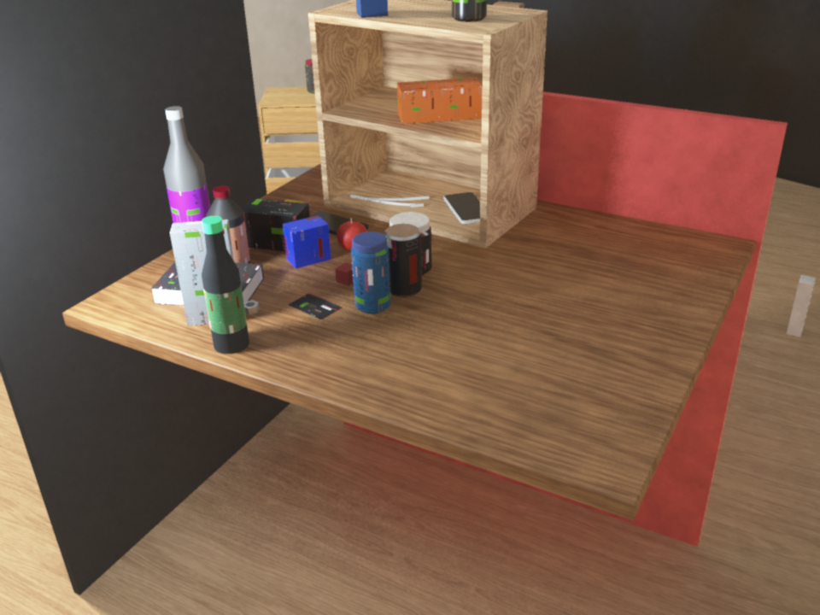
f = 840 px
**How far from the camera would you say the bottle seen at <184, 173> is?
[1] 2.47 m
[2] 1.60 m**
2

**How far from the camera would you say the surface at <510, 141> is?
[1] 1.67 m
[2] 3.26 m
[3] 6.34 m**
1

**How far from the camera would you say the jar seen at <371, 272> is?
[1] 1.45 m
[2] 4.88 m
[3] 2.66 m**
1

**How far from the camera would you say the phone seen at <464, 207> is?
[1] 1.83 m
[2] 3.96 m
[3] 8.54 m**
1

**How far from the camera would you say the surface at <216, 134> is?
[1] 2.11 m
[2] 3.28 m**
1

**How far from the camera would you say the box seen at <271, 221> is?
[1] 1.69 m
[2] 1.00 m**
1

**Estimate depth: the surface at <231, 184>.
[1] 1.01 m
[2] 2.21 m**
2

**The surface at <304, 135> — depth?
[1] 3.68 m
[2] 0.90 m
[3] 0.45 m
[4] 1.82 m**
1

